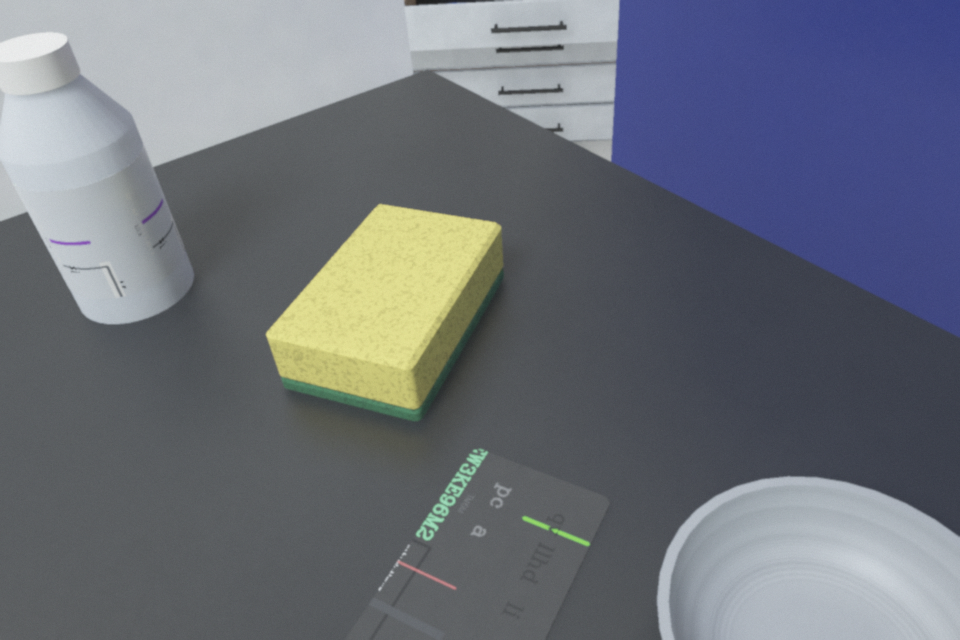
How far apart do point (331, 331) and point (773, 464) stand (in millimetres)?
169

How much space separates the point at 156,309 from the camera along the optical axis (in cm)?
35.5

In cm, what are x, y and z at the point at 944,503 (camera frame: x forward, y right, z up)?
(25.1, 15.4, -6.1)

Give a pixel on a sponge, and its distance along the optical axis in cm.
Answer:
[390,311], 29.8 cm

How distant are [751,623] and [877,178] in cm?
41.7

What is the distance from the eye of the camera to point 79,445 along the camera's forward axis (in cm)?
29.7

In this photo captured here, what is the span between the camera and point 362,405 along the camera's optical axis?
299 millimetres

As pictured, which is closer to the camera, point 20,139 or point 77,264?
point 20,139

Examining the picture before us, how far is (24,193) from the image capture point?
31.1 centimetres

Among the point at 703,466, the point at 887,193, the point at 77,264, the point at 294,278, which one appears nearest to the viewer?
the point at 703,466

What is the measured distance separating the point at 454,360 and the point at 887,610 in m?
0.174

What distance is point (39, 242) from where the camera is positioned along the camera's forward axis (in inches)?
16.19

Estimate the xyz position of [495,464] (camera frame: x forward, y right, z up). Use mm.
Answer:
(275, 6, -53)

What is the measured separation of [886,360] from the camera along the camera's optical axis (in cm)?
30.3

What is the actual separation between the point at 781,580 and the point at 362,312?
0.573 feet

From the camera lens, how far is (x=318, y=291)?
311 millimetres

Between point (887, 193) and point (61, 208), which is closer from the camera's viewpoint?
point (61, 208)

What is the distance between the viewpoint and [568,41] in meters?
1.615
